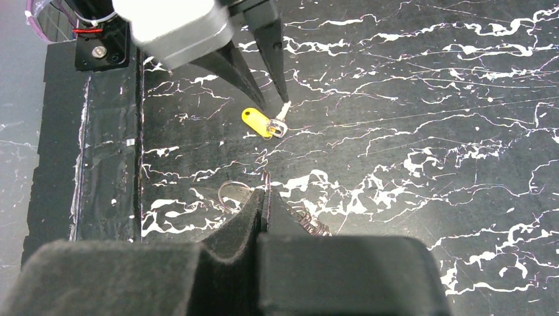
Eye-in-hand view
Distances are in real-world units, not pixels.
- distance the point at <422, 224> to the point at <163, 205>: 0.291 m
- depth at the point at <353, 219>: 0.316 m
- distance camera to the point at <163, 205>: 0.324 m
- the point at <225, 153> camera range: 0.344 m
